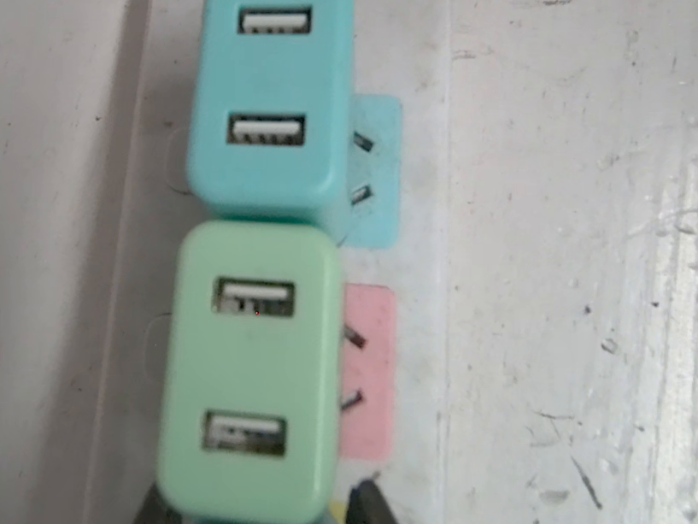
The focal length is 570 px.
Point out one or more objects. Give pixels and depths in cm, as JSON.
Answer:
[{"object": "white power strip", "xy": [423, 50], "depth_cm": 13.9}, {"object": "green charger", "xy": [250, 370], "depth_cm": 8.7}]

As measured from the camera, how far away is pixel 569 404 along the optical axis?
0.161 metres

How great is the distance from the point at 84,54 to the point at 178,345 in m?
0.123

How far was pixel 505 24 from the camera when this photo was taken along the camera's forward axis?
0.170m

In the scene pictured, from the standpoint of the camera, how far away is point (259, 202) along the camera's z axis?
8.9cm

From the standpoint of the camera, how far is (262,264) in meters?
0.088

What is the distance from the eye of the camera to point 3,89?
166 mm

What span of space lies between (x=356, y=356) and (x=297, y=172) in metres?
0.053

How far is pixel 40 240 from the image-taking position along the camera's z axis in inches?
6.38

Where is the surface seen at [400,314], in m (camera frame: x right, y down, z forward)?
(0.010, 0.010, 0.132)

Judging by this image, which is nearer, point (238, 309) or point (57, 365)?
point (238, 309)

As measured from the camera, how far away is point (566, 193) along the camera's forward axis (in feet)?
0.543

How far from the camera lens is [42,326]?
0.160 m

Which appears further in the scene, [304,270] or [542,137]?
[542,137]

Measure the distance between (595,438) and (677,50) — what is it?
101 mm

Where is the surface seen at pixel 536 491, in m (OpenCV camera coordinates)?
(0.044, 0.051, 0.159)

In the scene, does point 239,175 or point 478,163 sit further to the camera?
point 478,163

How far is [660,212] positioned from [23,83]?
0.189 meters
